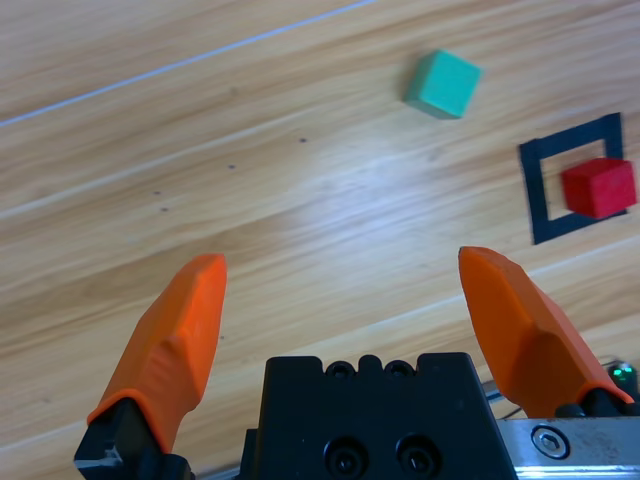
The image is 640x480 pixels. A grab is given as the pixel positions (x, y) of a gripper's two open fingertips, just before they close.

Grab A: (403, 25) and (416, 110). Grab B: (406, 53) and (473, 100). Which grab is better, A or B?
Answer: B

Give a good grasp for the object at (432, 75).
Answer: [[418, 135], [453, 39]]

